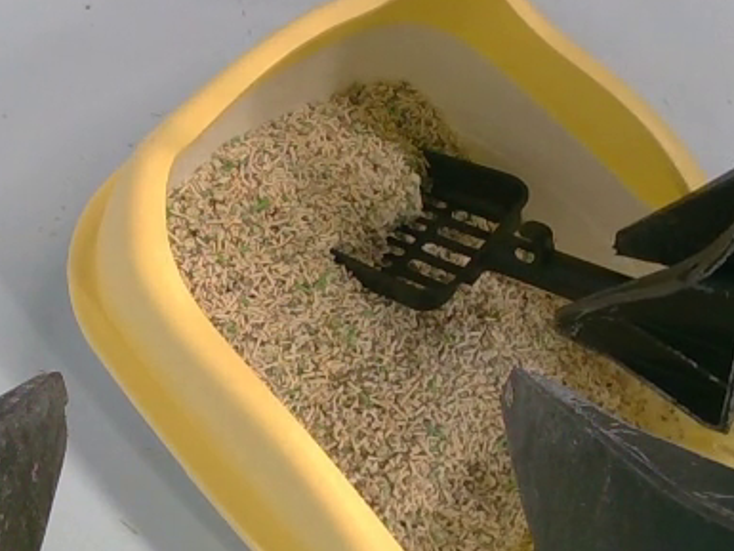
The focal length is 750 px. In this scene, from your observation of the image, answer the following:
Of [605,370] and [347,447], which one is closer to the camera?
[347,447]

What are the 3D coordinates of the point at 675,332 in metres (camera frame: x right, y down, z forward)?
(0.115, 0.022, 0.290)

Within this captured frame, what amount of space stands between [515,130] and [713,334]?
201 millimetres

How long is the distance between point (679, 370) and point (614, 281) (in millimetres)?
83

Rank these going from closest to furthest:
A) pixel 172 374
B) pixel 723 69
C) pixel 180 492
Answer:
pixel 172 374, pixel 180 492, pixel 723 69

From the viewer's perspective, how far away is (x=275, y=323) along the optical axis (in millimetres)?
395

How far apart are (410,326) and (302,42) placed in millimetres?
161

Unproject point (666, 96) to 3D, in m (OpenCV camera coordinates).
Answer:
(0.214, -0.129, 0.562)

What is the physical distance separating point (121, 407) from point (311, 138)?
0.186 metres

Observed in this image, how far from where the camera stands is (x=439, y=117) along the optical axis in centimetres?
47.3

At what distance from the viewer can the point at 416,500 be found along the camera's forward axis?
38.3cm

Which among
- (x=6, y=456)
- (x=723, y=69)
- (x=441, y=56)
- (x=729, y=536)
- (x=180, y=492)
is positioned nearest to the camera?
(x=729, y=536)

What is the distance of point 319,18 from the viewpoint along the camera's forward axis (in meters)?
0.328

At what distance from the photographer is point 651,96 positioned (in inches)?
21.96

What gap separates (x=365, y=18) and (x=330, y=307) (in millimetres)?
149

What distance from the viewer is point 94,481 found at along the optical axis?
369mm

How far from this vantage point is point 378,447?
38.4 centimetres

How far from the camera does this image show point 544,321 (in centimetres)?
45.4

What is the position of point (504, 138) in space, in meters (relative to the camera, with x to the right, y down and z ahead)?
(0.081, -0.081, 0.455)

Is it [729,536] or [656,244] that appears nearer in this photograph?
[729,536]

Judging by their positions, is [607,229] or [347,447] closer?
[347,447]

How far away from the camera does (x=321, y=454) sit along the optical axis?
269 millimetres

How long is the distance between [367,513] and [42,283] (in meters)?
0.235
